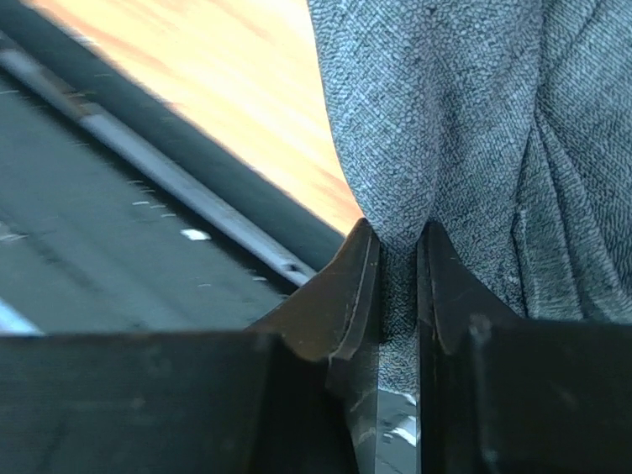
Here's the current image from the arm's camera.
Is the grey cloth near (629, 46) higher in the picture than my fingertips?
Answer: Yes.
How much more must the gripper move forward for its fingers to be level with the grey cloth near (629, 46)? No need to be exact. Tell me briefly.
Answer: Around 22 mm to go.
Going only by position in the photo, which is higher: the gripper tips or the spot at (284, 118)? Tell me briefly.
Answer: The spot at (284, 118) is higher in the photo.
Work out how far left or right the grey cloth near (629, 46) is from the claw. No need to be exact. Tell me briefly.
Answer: Looks like 55 mm to the right.
